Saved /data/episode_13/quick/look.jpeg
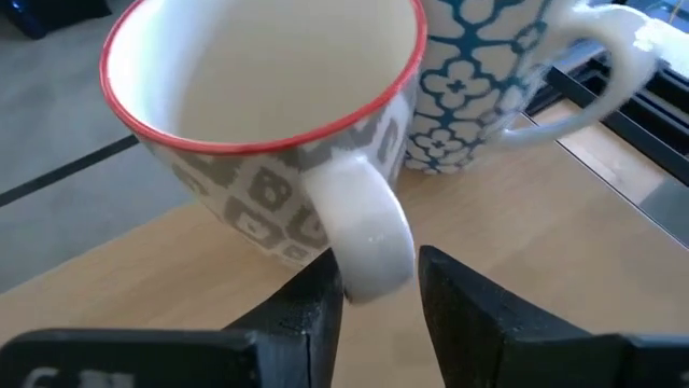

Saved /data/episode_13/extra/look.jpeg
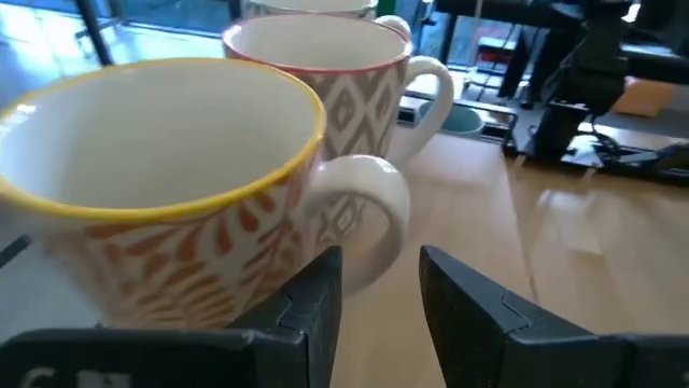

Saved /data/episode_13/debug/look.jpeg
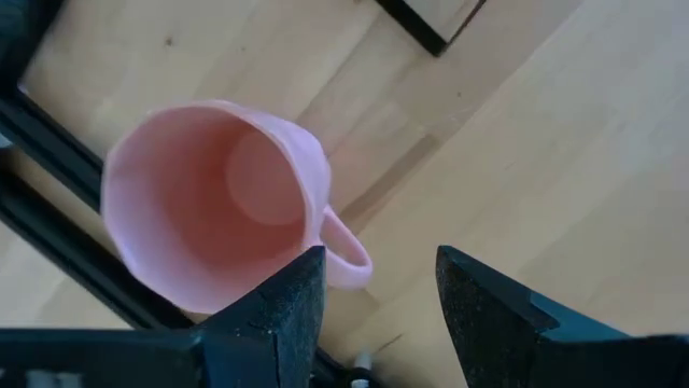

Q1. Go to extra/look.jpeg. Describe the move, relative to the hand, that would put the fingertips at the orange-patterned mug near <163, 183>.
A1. left by 7.7 centimeters, up by 1.7 centimeters, forward by 2.3 centimeters

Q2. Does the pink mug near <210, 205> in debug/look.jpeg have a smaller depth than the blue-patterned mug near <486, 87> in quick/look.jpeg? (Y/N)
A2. N

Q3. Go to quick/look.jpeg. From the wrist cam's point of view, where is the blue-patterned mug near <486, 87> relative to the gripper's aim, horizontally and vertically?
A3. right by 4.1 centimeters, up by 5.0 centimeters

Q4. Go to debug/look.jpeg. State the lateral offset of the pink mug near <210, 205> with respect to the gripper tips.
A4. left by 9.1 centimeters

